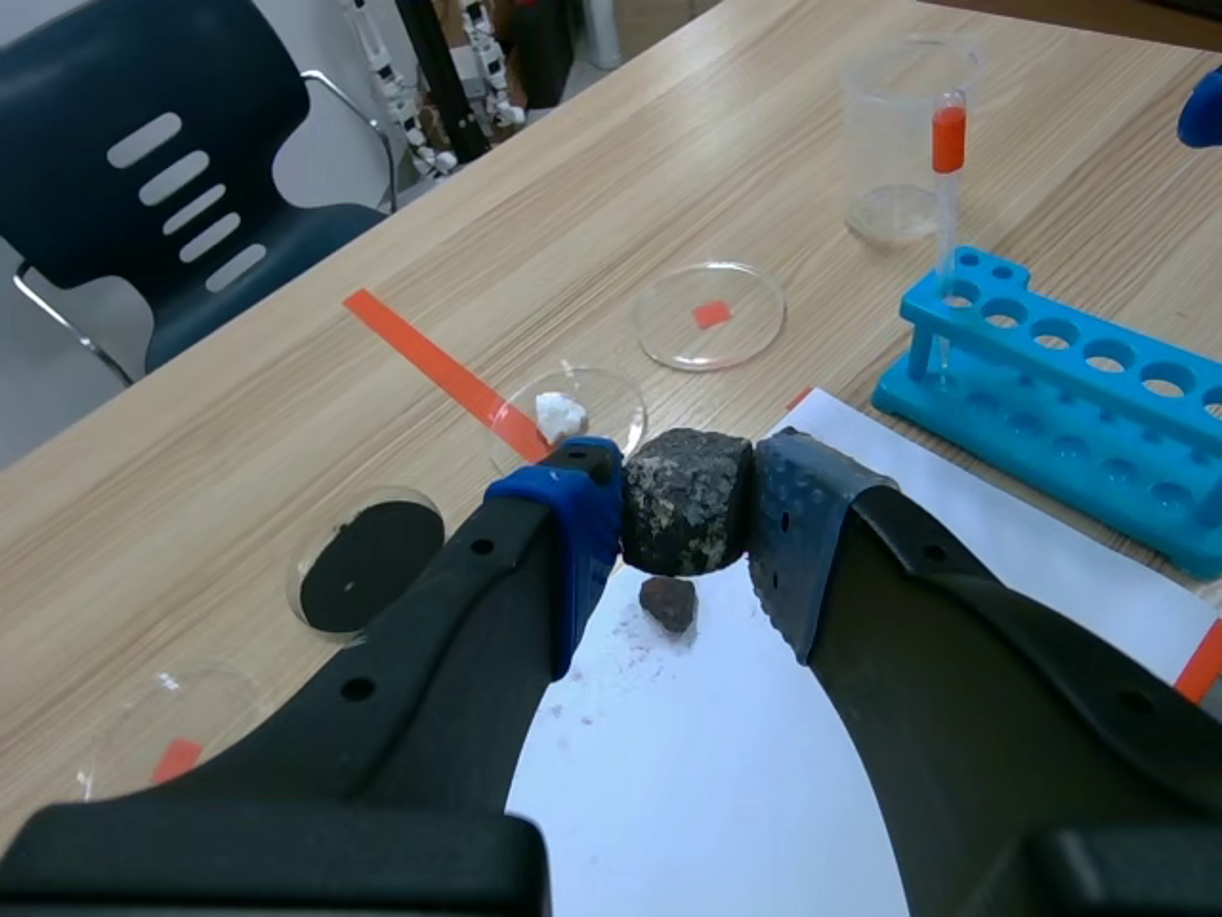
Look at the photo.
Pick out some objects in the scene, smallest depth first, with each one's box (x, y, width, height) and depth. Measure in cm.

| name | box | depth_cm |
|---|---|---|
| white paper sheet | [510, 392, 706, 525] | 30.2 |
| blue test tube rack | [873, 246, 349, 333] | 33.9 |
| clear petri dish | [76, 667, 186, 133] | 36.5 |
| clear petri dish | [286, 487, 159, 155] | 40.4 |
| white cotton piece | [535, 392, 53, 53] | 42.0 |
| clear petri dish | [489, 367, 158, 107] | 43.4 |
| clear plastic beaker | [844, 34, 137, 209] | 45.6 |
| clear petri dish | [634, 262, 153, 109] | 46.6 |
| dark blue chair | [0, 0, 395, 384] | 100.1 |

